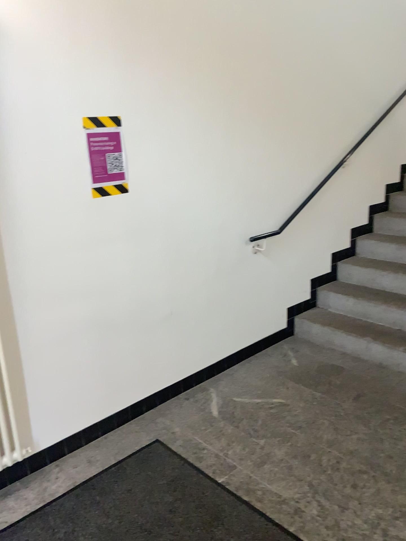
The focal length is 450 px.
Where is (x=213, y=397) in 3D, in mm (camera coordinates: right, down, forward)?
(70, 809, 2744)

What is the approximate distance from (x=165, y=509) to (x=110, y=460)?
434 mm

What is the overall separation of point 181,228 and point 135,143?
22.0 inches

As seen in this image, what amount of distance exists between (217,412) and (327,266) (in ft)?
5.82

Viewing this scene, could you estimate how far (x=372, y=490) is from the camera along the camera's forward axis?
77.6 inches

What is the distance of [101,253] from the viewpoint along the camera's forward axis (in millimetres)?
2266

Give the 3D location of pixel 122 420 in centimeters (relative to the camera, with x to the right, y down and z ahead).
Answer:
(-44, 87, 250)

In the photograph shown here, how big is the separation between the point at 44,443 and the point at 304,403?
1443 mm

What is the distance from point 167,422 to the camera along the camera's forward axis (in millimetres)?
2506

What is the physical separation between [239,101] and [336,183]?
1.32m

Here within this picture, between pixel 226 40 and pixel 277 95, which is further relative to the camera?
pixel 277 95

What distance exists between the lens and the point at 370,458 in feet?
7.11

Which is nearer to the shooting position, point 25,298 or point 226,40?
point 25,298

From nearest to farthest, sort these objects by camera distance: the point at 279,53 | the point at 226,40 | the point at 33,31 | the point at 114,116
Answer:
1. the point at 33,31
2. the point at 114,116
3. the point at 226,40
4. the point at 279,53

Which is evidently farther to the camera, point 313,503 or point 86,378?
point 86,378

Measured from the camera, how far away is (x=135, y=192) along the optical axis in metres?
2.34

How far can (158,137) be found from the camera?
7.82 feet

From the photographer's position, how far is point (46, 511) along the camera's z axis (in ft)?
6.32

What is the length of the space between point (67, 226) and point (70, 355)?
64 centimetres

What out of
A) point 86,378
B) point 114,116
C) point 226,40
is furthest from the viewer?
point 226,40

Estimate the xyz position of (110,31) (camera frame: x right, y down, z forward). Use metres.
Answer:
(-0.43, -1.08, 2.09)

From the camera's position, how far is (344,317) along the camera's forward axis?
3410mm

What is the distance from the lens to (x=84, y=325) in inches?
89.4
